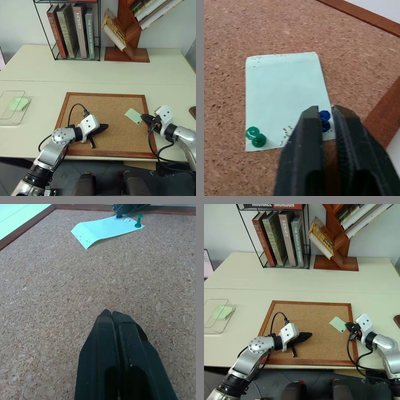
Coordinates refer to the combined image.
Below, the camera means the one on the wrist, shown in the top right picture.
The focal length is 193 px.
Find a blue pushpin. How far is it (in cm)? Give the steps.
Location: (325, 120)
Edges: (324, 110), (327, 131)
Span in pixels = √((327 − 324)² + (131 − 110)²) = 21 px
Real span ≈ 1.1 cm
Distance = focal length × real span / span in pixels = 193 × 1.1 / 21 = 10.1 cm
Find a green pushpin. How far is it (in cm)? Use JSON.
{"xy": [255, 137], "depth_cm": 9.5}
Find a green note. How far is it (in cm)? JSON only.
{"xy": [283, 94], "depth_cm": 12.1}
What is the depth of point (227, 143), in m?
0.101
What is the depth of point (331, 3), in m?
0.196
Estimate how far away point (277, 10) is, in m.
0.186
